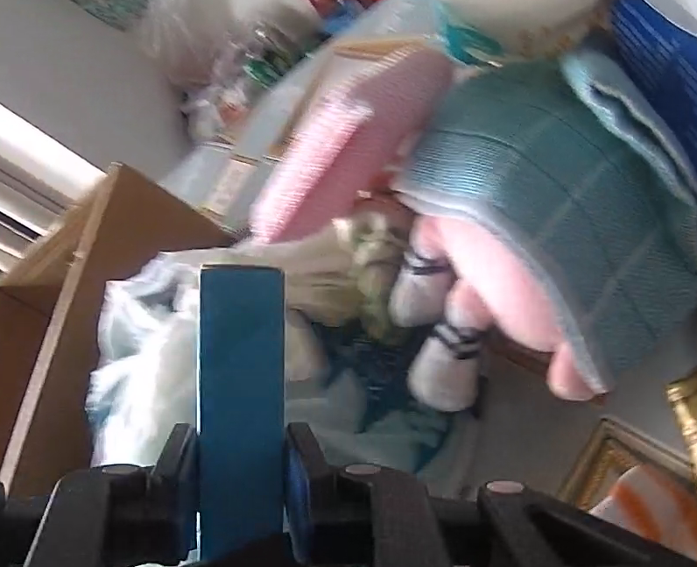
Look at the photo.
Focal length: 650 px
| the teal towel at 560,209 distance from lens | 22 cm |
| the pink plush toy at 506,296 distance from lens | 24 cm |
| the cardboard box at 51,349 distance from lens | 41 cm |
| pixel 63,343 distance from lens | 42 cm |
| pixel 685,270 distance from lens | 22 cm |
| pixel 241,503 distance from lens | 13 cm |
